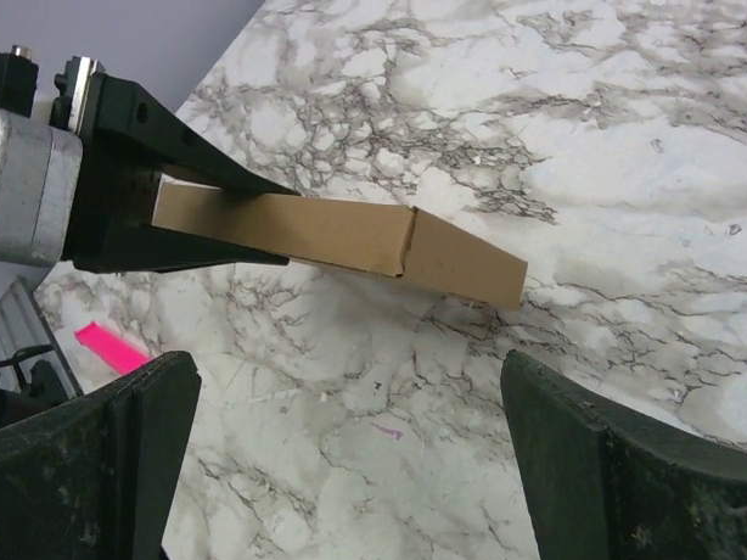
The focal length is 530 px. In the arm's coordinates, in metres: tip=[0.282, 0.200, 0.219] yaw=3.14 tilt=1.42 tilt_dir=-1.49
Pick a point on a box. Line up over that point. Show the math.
Box: at (358, 238)
Going straight down, the gripper lands at: (524, 484)
Gap right in the image ≈ -0.023 m
Gap up in the image ≈ 0.081 m
Image right, in the arm's axes = (cos(yaw), sin(yaw)) = (cos(3.14), sin(3.14)) = (-1.000, 0.002)
Image up, in the arm's axes = (-sin(yaw), cos(yaw)) = (-0.002, -1.000)
Move = gap right × image right + gap up × image up = -0.023 × (-1.000, 0.002) + 0.081 × (-0.002, -1.000) = (0.023, -0.081) m
New position = tip + move = (0.282, 0.200) + (0.023, -0.081) = (0.305, 0.119) m
Distance to move = √(0.023² + (-0.081)²) = 0.084 m
Lined up before moving (within 0.02 m)? 0.084 ≥ 0.02, so no
